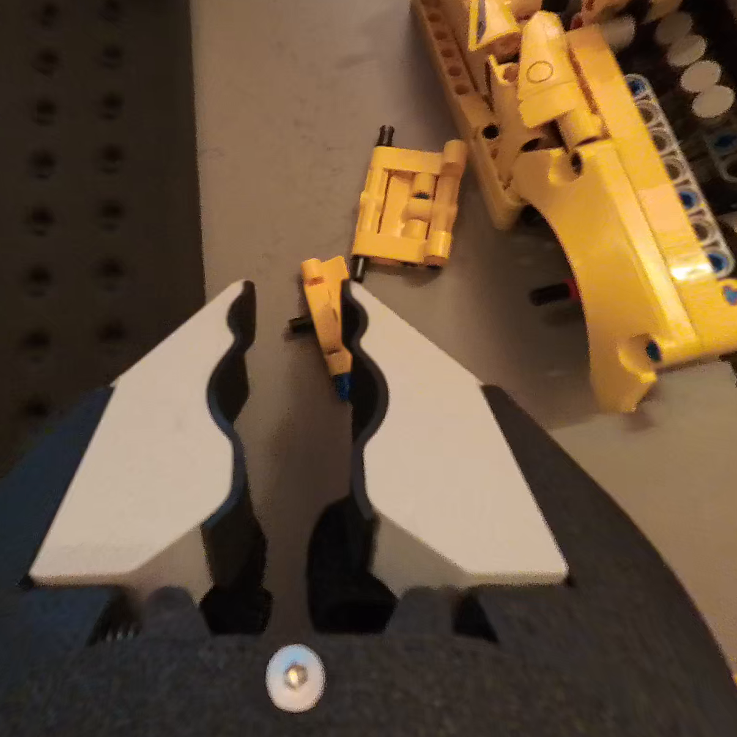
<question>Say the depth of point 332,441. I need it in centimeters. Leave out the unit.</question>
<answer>15.9</answer>
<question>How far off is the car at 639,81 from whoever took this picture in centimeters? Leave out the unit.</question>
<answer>12.9</answer>
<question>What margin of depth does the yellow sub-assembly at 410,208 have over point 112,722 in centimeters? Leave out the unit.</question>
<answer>11.9</answer>
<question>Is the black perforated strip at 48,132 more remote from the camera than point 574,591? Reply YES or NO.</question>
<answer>YES</answer>
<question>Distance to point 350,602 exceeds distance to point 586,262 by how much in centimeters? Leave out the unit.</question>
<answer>2.7</answer>
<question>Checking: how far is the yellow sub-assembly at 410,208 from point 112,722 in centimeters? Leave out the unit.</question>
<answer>15.2</answer>
